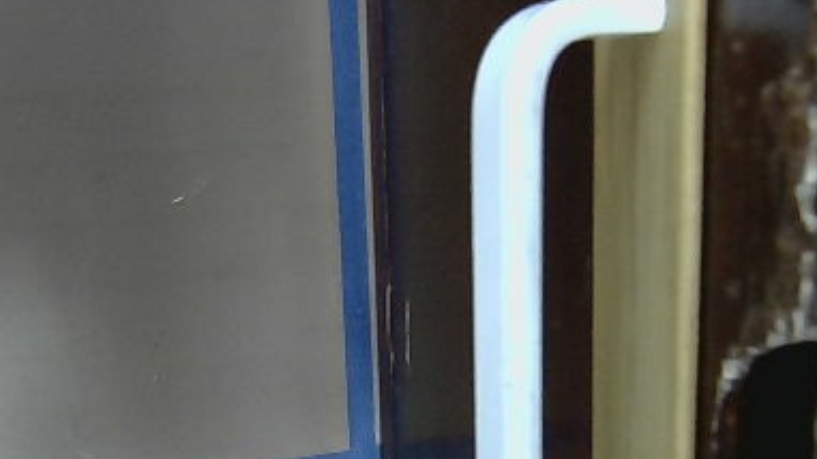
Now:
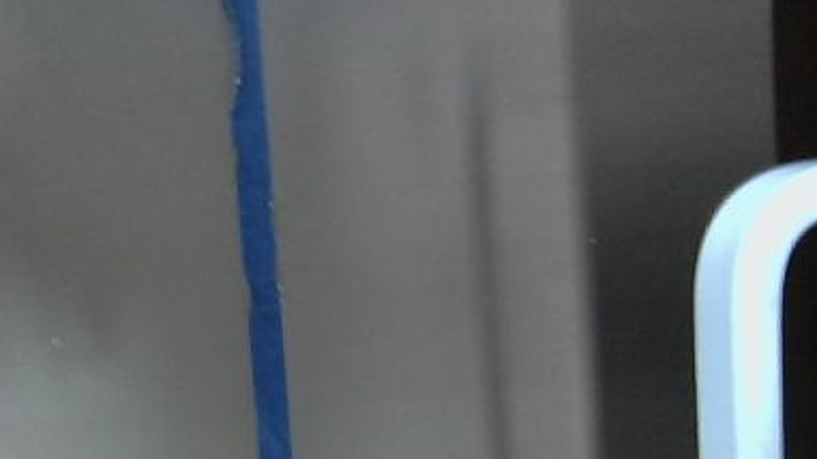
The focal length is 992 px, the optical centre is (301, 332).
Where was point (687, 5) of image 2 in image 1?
out of view
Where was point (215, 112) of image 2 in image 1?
out of view
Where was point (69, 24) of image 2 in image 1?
out of view
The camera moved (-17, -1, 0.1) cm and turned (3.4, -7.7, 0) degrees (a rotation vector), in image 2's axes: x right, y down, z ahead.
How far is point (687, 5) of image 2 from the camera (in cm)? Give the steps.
In image 1: out of view, so can't triangulate
Depth ≈ 30.4 cm
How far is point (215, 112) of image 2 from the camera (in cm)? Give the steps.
In image 1: out of view, so can't triangulate
Depth ≈ 28.6 cm
